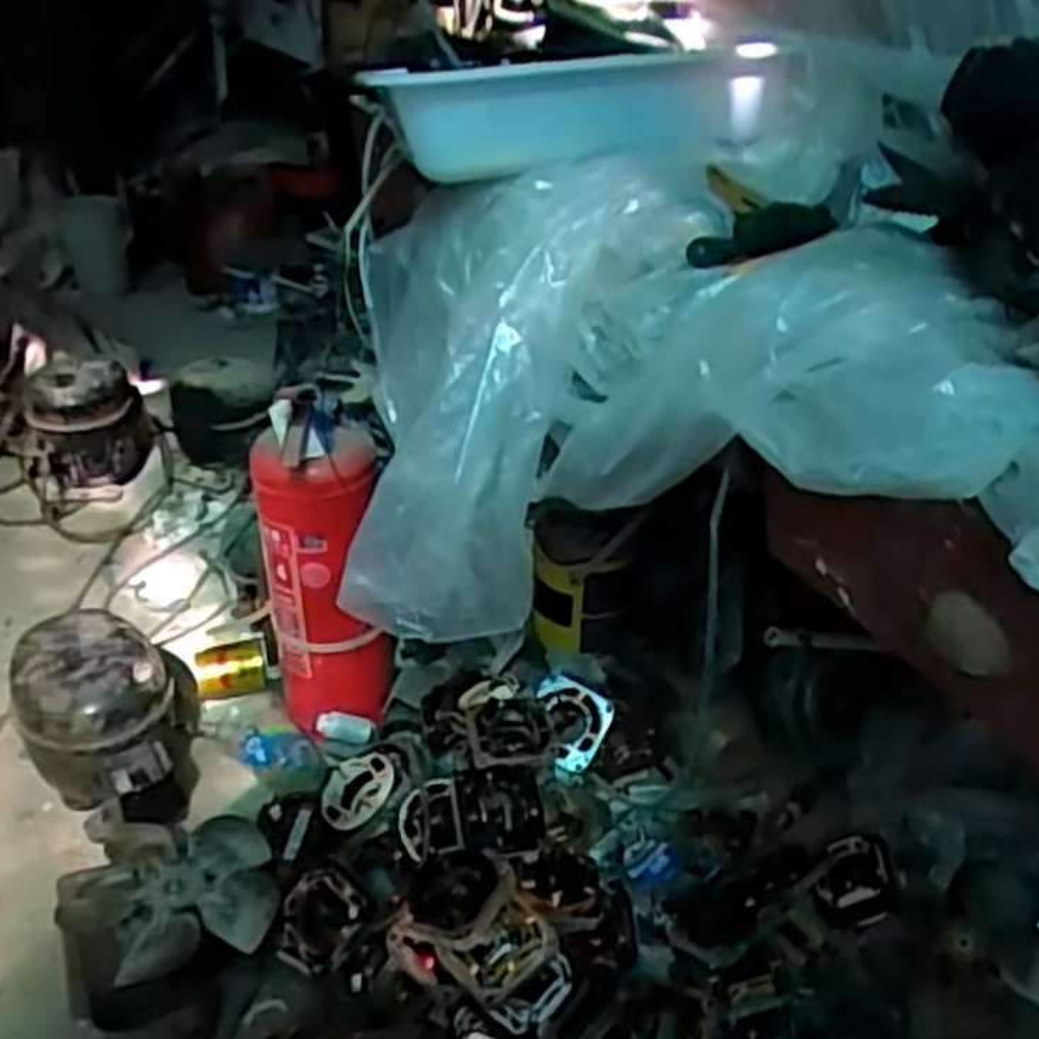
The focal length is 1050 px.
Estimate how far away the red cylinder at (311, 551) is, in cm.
112.4
